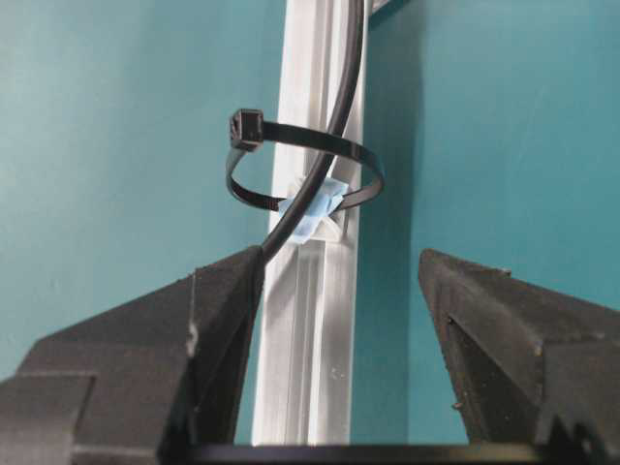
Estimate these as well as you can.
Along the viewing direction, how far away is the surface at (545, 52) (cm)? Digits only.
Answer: 25.1
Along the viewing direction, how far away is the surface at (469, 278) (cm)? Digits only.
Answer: 11.8
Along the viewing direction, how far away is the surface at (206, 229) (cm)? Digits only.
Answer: 23.4
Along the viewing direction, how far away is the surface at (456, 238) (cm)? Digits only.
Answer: 23.3
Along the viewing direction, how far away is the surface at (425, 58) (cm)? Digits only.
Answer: 25.3
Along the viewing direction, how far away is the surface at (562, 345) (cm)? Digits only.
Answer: 8.3
